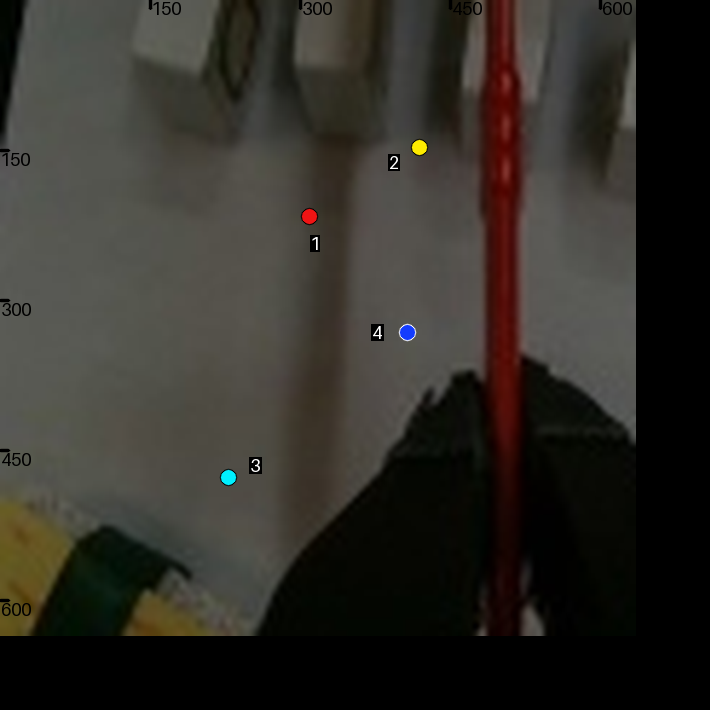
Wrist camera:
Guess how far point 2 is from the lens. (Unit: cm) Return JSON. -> {"answer_cm": 27.3}
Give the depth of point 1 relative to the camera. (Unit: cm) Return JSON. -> {"answer_cm": 27.4}
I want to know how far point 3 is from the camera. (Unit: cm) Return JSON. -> {"answer_cm": 26.0}
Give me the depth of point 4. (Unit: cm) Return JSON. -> {"answer_cm": 26.1}
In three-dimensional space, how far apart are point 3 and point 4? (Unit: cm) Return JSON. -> {"answer_cm": 5.9}
